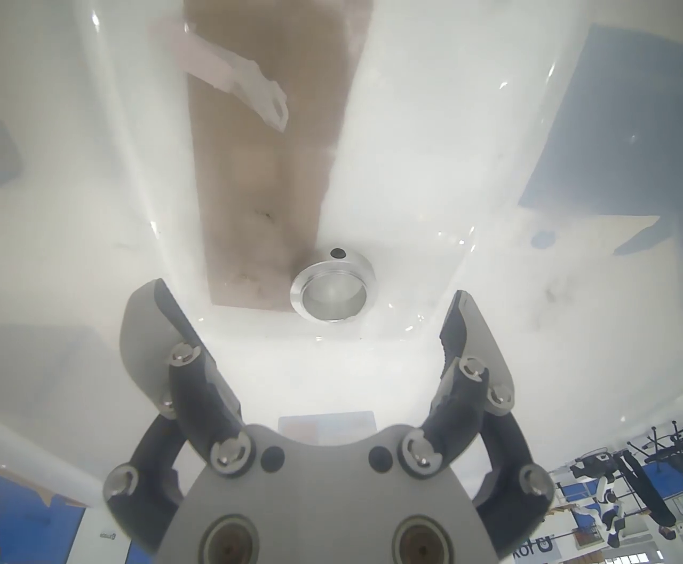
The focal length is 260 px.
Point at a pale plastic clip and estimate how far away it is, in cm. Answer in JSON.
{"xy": [249, 91], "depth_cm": 9.4}
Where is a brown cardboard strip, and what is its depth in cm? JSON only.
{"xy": [255, 176], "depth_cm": 11.5}
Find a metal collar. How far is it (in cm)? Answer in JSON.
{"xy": [331, 291], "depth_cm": 16.1}
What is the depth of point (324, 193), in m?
0.122
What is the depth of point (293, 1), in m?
0.078
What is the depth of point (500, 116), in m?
0.103
